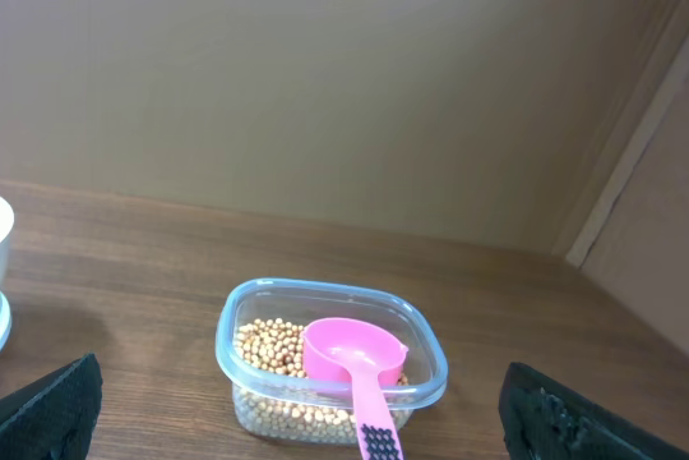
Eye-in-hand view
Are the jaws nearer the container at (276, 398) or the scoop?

the container

